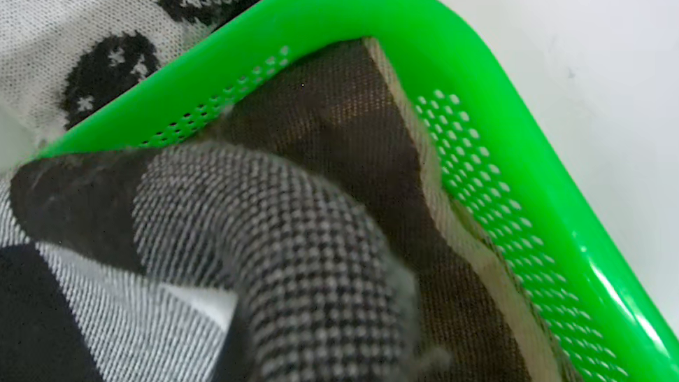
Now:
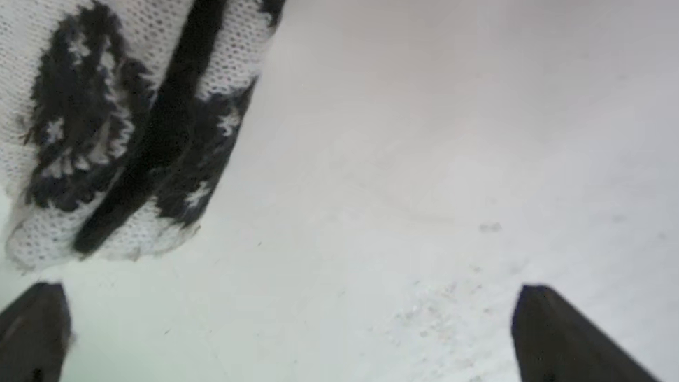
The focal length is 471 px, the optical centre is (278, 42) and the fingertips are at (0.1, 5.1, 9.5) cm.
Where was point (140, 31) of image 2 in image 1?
[168, 57]
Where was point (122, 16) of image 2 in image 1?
[157, 46]
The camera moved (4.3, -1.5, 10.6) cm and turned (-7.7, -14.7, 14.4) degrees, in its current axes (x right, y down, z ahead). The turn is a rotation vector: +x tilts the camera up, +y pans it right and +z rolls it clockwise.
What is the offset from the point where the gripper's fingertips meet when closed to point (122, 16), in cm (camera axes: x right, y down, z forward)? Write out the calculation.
Same point in image 1: (157, 46)
Lens distortion: small
Without the rotation = (157, 46) rotated by (7.7, 14.7, -14.4) degrees = (276, -2)
Shift in x = 276 - 122 = 154 px
Pixels from centre = 276 - 278 = -2 px
Depth = (focal length * move right - pixels from centre * move ahead) / shift = (471 * 4.3 - (-2) * 10.6) / 154 = (2025.3 - (-21.2)) / 154 = 2046.5 / 154 = 13.3 cm
Right of the camera = (x - centre x) * depth / focal length = (122 - 278) * 13.3 / 471 = -4.4 cm
Down from the camera = (y - centre y) * depth / focal length = (16 - 42) * 13.3 / 471 = -0.7 cm
Offset = (right, down, depth) - fingertips = (-4.4, -0.7, 13.3) - (0.1, 5.1, 9.5) = (-4.5, -5.8, 3.8) cm
Would the fingertips close on that exact spot? no
